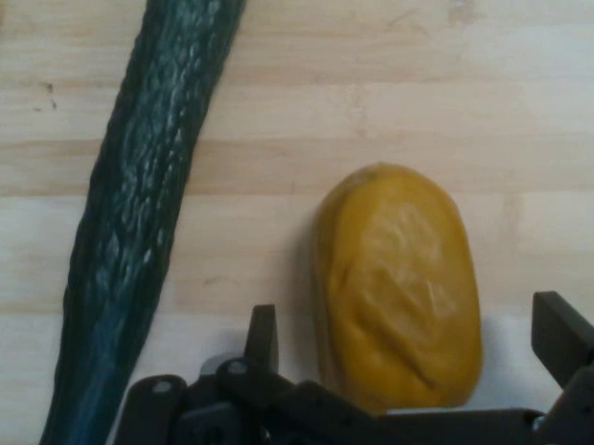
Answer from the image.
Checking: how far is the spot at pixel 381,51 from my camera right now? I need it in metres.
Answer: 0.238 m
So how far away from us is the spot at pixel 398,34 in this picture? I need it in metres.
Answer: 0.239 m
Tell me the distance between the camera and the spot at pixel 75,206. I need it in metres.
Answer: 0.233 m
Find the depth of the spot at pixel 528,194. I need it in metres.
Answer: 0.228 m
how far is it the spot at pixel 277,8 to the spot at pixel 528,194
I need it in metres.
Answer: 0.127 m
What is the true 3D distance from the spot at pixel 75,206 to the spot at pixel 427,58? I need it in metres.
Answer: 0.154 m
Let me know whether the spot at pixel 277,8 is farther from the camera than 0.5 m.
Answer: no
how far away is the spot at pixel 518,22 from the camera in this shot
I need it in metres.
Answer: 0.238 m
